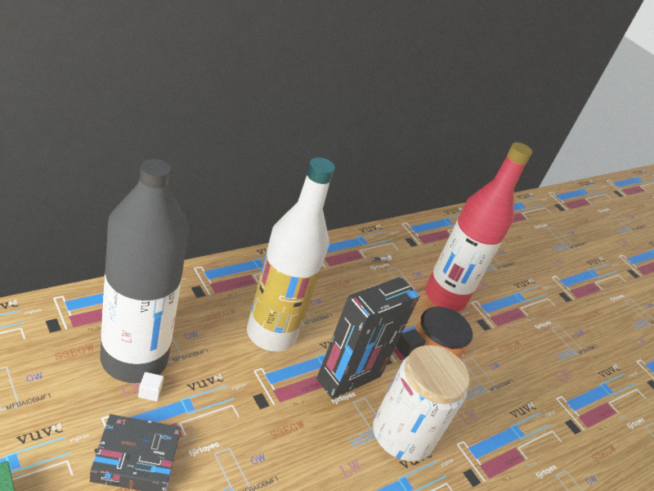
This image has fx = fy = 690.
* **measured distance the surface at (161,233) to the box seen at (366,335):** 29.2 cm
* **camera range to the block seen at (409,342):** 101.8 cm
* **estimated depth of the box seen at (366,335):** 86.7 cm
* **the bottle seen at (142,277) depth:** 75.8 cm
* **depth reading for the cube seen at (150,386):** 85.5 cm
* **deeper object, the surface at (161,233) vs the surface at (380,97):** the surface at (380,97)
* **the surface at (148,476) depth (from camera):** 76.5 cm
